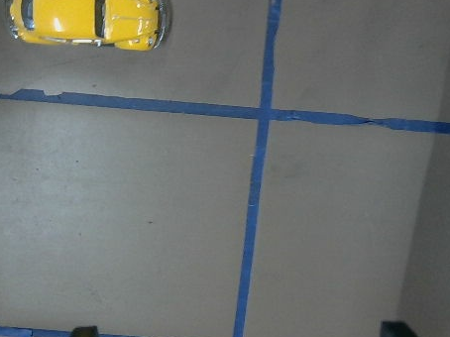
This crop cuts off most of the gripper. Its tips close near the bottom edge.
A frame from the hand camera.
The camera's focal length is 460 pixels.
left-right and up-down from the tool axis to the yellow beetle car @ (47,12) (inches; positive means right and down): -5.0, -6.0
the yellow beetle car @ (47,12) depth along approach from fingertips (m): 0.200
